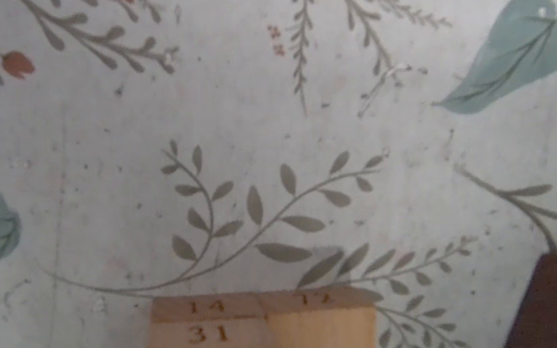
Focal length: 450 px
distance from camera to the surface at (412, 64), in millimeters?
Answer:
113 millimeters
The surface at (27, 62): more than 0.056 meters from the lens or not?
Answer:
Yes
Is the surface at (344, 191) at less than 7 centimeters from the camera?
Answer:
No
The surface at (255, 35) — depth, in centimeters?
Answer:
10.5 centimeters
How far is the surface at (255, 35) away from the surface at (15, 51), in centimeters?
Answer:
5.2 centimeters
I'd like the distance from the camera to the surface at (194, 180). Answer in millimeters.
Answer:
103 millimeters
